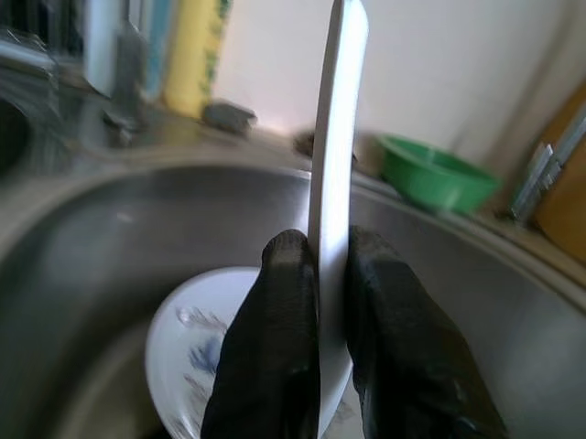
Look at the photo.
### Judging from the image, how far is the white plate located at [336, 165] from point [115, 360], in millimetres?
275 millimetres

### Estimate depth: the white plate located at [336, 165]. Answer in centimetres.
8.6 centimetres

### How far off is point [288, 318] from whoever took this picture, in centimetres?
6.1 centimetres

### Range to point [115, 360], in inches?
11.2 inches

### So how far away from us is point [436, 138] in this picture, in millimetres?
484 millimetres

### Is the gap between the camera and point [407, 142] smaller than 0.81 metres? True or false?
true

